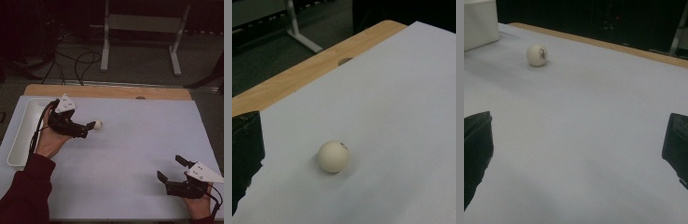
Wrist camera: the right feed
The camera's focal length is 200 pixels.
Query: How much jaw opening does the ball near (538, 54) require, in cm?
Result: 3.8 centimetres
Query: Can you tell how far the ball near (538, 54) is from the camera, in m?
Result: 0.369 metres
